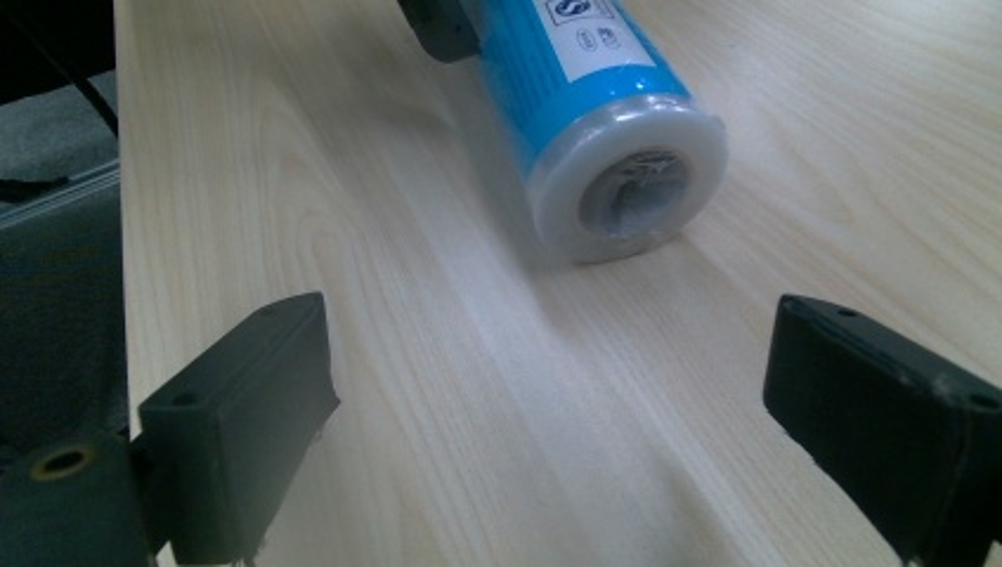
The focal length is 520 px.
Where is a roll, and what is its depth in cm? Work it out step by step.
Location: (620, 147)
Opposite edges: (516, 139), (681, 83)
Span in the image = √((681 - 516)² + (139 - 83)²) = 174 px
True span ≈ 5.1 cm
Depth = focal length × true span / span in the image = 520 × 5.1 / 174 = 15.2 cm
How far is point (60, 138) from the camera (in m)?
1.161
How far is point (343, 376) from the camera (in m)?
0.158
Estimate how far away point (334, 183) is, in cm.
20.9
